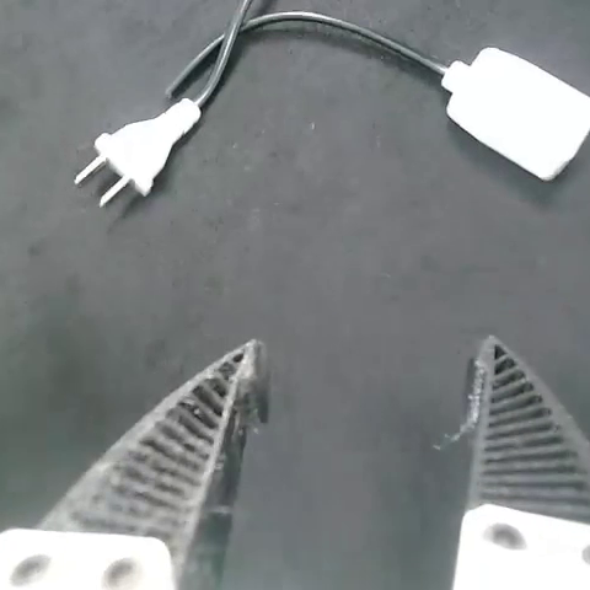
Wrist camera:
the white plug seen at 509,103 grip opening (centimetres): 3.5
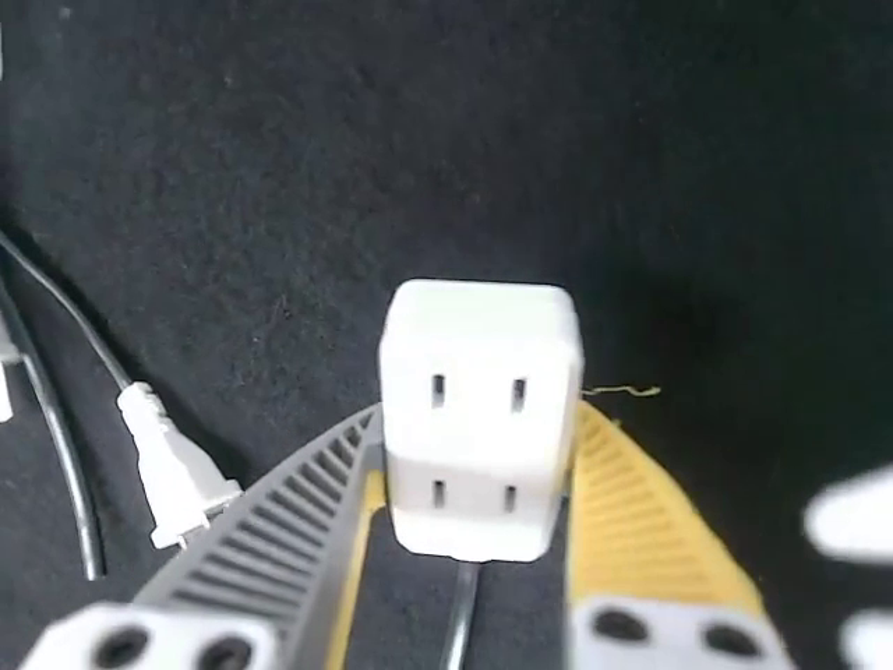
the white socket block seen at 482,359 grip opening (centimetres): 3.1
